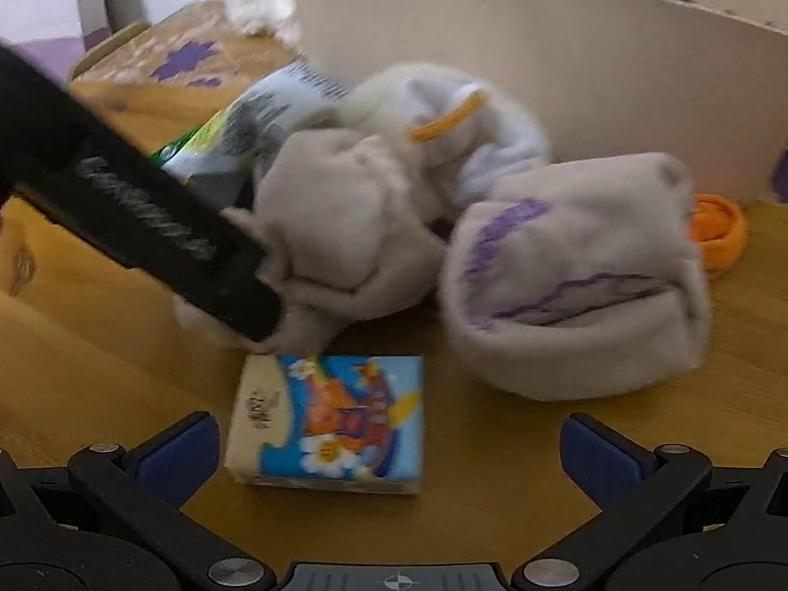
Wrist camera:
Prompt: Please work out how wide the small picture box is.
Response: 46 millimetres.

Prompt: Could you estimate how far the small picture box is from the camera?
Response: 172 millimetres.

